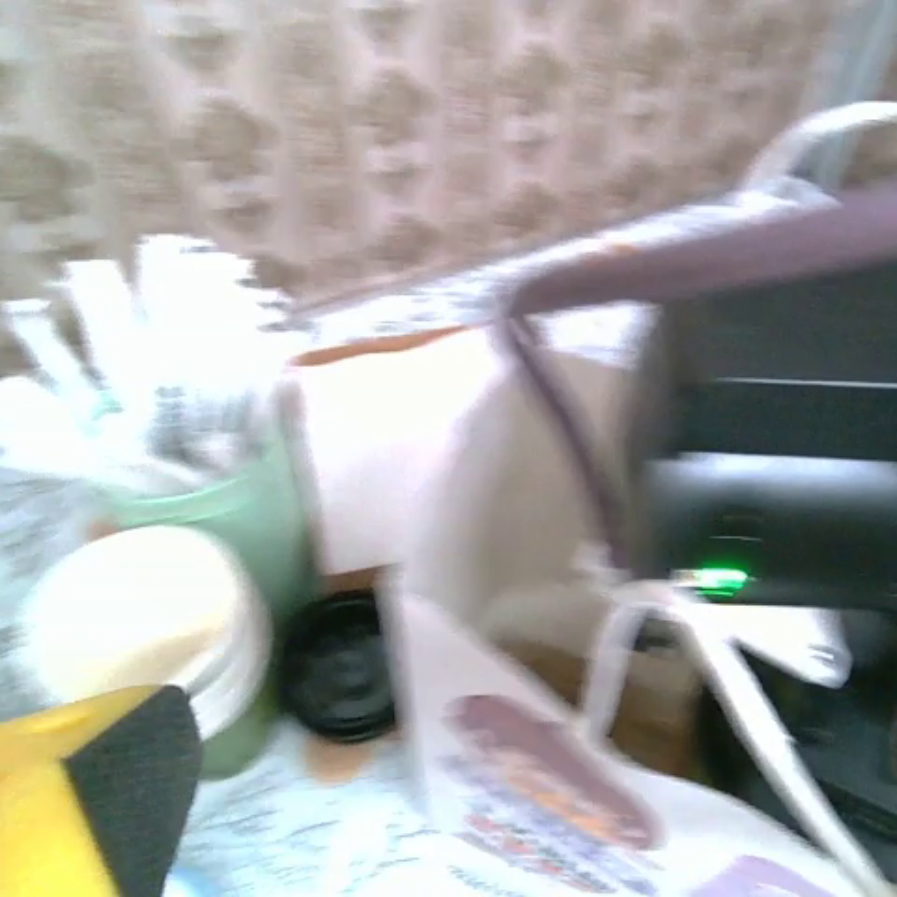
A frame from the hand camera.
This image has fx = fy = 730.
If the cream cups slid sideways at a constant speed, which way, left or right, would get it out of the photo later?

right

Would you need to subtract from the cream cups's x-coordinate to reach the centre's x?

no

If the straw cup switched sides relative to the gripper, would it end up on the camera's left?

no

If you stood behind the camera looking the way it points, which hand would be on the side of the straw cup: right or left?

left

